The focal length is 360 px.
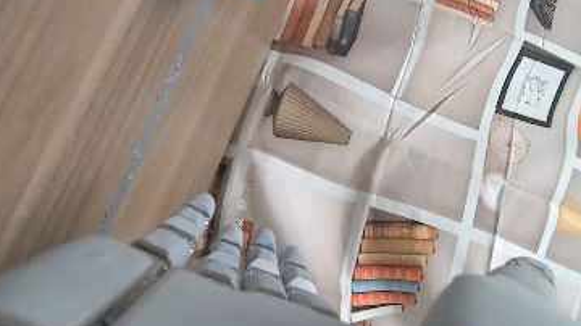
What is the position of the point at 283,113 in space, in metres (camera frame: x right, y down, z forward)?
(-0.009, -0.064, 0.542)

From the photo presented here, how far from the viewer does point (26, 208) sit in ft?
0.551

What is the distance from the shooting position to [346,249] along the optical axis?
0.530 m

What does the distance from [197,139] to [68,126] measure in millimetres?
200

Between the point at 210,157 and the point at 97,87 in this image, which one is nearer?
the point at 97,87

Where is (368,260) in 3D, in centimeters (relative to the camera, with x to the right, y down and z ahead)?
(12.0, 13.8, 52.8)

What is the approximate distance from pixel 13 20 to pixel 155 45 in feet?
0.336

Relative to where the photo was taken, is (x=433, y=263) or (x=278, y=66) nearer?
(x=433, y=263)

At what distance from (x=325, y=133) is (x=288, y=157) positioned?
68 mm

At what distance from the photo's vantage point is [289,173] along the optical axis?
0.534m

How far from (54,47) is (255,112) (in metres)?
0.388

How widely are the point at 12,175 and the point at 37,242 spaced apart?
0.047 meters

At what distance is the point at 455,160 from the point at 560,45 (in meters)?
0.265

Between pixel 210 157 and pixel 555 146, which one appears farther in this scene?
pixel 555 146

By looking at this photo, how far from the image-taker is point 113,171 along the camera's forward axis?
0.767ft

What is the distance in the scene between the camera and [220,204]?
0.520 meters

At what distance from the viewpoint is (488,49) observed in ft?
1.945

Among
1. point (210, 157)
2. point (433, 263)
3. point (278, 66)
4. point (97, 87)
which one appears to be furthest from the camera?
point (278, 66)

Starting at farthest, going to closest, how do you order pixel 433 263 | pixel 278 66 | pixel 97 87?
pixel 278 66 > pixel 433 263 > pixel 97 87

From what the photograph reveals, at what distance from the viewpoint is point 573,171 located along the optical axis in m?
0.560

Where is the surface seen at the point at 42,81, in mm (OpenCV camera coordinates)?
(-99, -29, 154)

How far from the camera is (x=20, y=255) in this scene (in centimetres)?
17.4

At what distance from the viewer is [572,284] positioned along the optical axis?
54.0 cm
